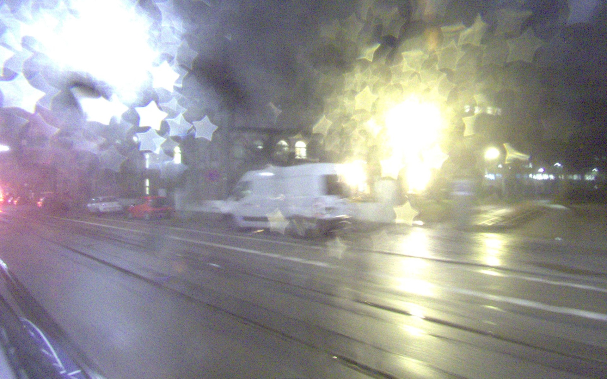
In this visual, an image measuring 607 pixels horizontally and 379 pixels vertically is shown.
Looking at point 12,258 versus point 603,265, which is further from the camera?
point 12,258

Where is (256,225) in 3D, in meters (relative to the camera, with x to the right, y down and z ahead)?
(-1.57, 1.33, 11.82)

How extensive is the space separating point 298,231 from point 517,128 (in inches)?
539

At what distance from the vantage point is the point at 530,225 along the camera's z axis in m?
12.1

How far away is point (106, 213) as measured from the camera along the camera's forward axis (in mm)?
24550

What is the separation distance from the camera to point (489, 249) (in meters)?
8.40

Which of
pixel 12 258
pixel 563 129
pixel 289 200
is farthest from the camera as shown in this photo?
pixel 563 129

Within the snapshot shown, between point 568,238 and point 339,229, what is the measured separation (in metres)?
6.83

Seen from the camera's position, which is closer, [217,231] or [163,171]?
[217,231]

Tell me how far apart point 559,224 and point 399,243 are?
8026mm

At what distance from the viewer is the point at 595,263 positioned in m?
6.82

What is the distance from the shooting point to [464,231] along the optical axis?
11.3 m

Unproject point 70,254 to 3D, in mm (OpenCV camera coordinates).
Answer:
(-5966, 1665, 8227)

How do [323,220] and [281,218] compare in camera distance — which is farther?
[281,218]

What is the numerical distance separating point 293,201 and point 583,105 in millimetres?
32571

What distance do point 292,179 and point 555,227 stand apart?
385 inches

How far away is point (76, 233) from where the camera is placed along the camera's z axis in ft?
43.1

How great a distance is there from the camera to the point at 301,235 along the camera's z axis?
1055cm

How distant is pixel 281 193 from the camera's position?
11004 millimetres

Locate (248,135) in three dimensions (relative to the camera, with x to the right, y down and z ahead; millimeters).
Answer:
(-5276, -5285, 32688)

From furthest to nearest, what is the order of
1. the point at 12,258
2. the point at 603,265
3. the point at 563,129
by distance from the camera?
the point at 563,129 → the point at 12,258 → the point at 603,265

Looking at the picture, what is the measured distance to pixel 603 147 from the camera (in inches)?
1399

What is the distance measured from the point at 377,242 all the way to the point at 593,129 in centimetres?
3511
